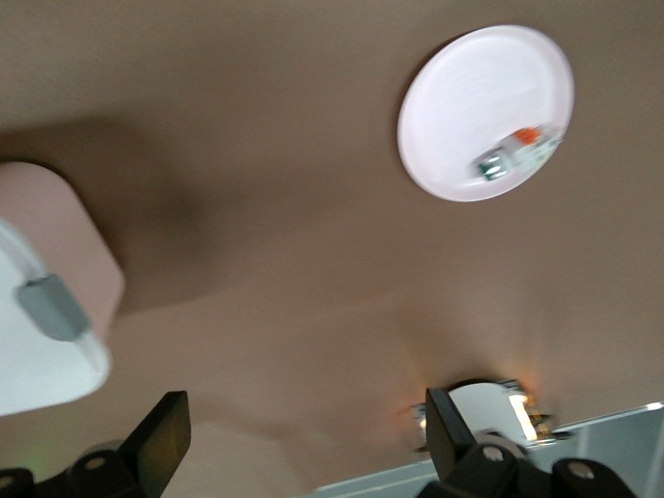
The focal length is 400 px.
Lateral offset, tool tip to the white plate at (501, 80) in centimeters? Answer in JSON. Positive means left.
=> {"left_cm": -18.8}
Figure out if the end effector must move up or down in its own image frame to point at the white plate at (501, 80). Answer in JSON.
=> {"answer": "up"}
